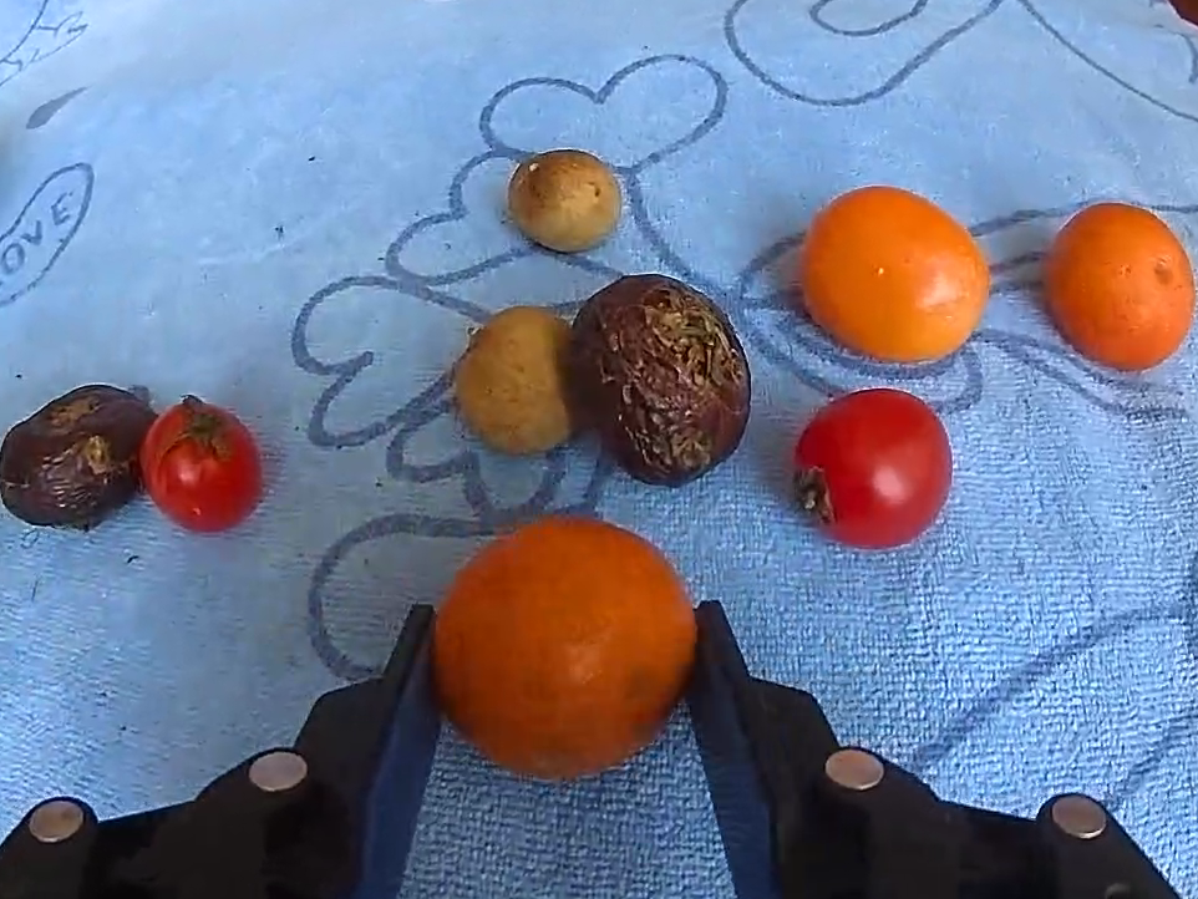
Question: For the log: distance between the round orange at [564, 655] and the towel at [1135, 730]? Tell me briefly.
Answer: Looks like 0.105 meters.

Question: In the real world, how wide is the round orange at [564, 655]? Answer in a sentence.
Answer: I'd put it at 0.037 meters.

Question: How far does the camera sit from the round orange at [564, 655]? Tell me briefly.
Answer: Roughly 0.098 meters.

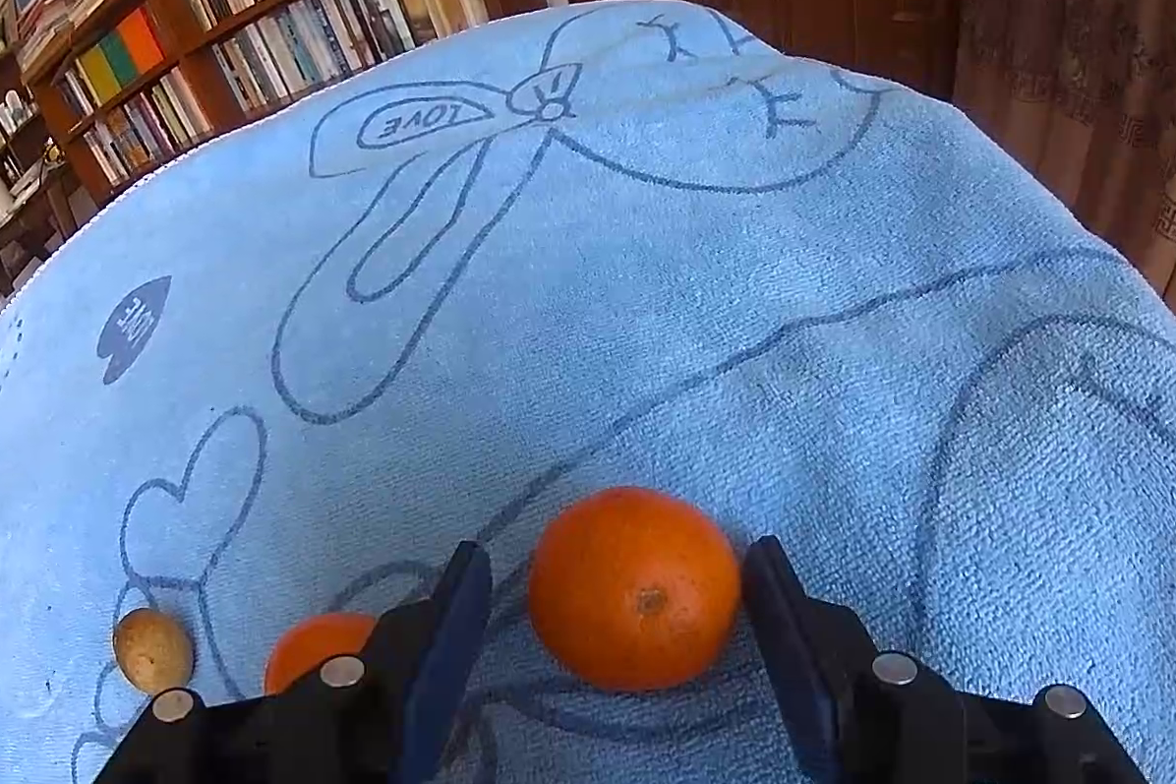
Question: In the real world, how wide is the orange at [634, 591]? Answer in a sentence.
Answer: I'd put it at 0.039 meters.

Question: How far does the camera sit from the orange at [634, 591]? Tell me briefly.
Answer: Roughly 0.096 meters.

